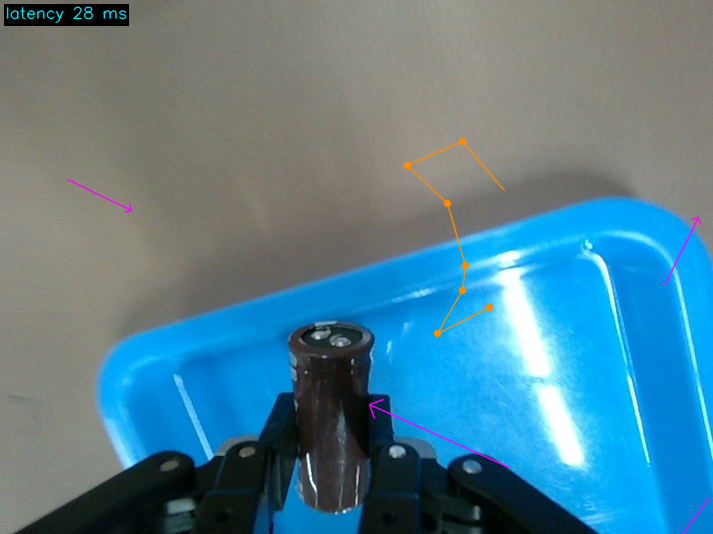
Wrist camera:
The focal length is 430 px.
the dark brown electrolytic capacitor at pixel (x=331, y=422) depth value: 0.14 meters
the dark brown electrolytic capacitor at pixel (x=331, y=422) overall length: 0.07 meters
